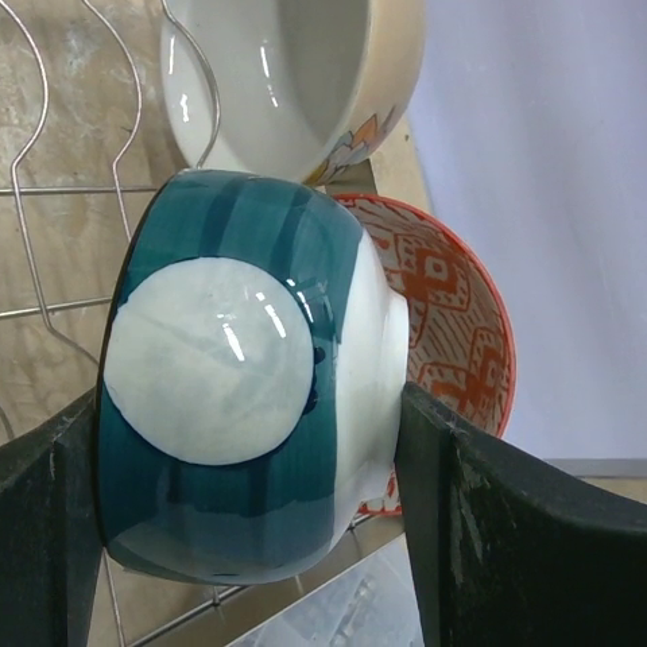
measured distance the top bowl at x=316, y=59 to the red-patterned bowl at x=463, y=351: 124 mm.
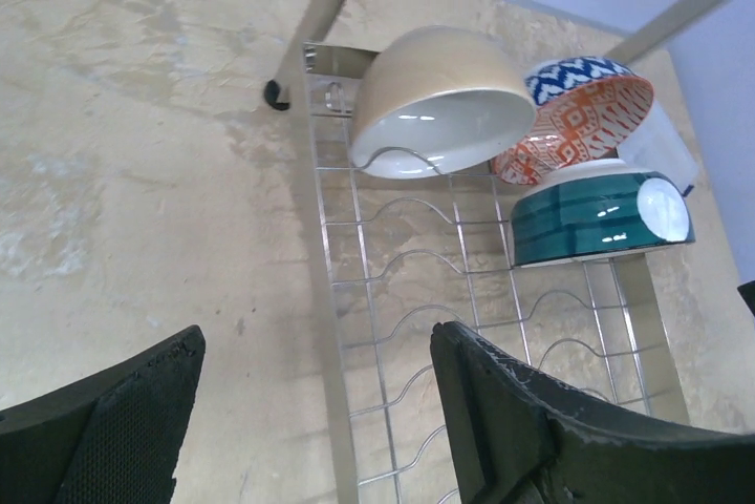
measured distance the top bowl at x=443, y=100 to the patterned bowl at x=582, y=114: 167 mm.
